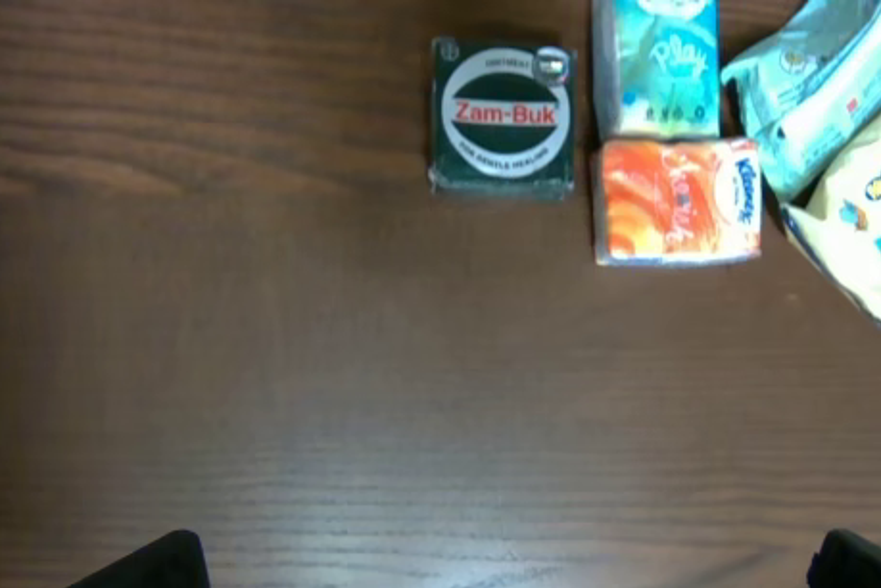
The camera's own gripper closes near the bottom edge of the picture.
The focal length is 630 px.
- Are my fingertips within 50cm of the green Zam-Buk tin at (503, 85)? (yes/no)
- Yes
